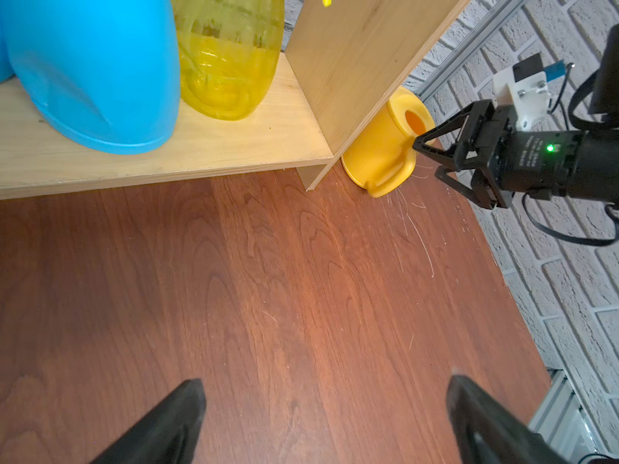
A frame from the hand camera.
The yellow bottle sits 22.3 centimeters from the gripper's fingertips.
